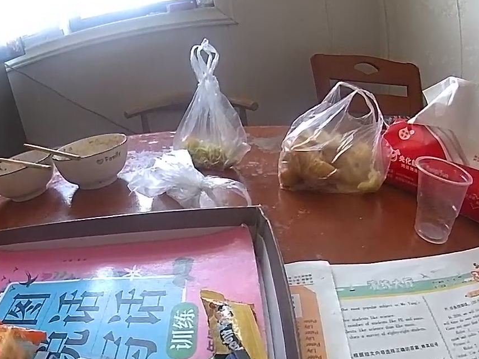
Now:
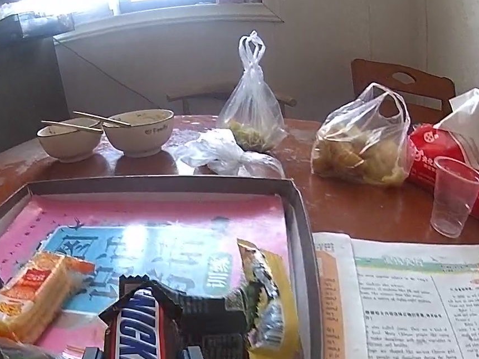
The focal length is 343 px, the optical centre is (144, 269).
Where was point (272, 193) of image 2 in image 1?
[238, 224]
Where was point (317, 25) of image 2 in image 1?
[272, 24]
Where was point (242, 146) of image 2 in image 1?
[201, 167]
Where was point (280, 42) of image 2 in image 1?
[236, 45]
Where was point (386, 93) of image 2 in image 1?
[355, 91]
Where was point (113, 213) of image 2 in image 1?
[66, 263]
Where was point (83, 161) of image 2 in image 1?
[36, 198]
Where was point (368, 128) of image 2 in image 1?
[338, 132]
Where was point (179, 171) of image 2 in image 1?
[136, 203]
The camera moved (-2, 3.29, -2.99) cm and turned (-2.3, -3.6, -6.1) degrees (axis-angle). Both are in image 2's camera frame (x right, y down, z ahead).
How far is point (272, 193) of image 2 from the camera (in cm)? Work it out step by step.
Same point in image 1: (238, 224)
Lens distortion: too large to triangulate
Estimated depth: about 31.3 cm
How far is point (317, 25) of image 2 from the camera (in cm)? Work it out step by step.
Same point in image 1: (272, 24)
Lens distortion: too large to triangulate
Estimated depth: about 89.7 cm
